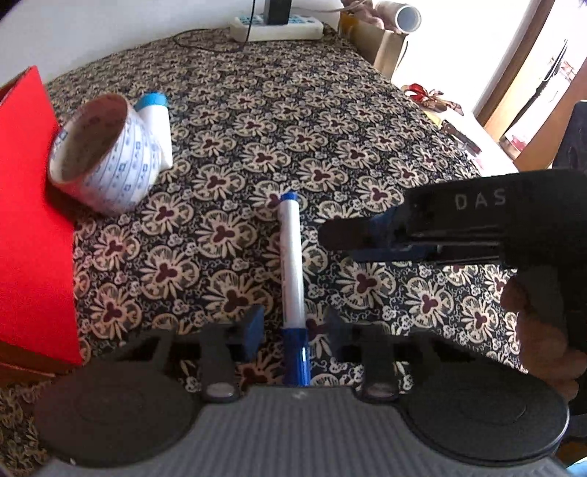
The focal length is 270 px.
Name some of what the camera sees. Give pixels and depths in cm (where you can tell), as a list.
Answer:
- red box (29, 220)
- patterned worktop (367, 128): 27.4 cm
- marker (292, 257): 16.6 cm

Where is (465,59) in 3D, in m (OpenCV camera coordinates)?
(0.576, -0.654, 0.673)

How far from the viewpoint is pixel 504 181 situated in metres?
0.074

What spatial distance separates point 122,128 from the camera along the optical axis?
0.132m

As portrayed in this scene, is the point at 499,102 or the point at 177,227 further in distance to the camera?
the point at 499,102

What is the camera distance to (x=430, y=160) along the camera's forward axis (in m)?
0.266

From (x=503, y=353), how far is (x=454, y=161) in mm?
215

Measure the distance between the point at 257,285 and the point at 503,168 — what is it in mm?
639

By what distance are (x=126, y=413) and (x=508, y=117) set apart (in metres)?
1.605

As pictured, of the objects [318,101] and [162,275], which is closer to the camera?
[162,275]

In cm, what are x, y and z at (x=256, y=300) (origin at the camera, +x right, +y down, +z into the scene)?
(-2.9, 3.6, 16.6)

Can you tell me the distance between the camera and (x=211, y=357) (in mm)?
74

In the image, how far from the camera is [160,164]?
190mm

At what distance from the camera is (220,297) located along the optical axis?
16.3cm

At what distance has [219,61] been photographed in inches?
12.61

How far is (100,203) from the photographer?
153mm

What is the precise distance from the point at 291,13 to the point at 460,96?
0.776 metres

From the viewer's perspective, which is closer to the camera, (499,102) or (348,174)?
(348,174)
